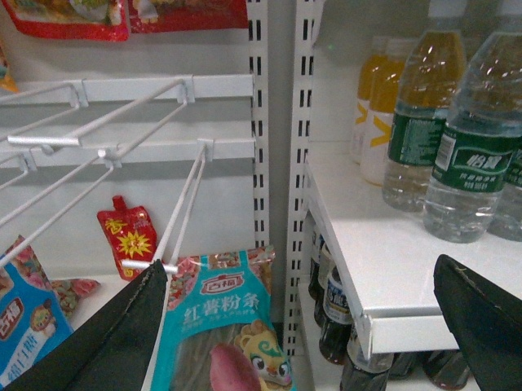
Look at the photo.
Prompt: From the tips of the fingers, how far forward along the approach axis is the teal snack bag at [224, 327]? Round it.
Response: 26 cm

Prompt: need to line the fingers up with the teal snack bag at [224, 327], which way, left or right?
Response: left

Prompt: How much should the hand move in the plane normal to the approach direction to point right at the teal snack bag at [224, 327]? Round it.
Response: left by 7 cm / down by 35 cm

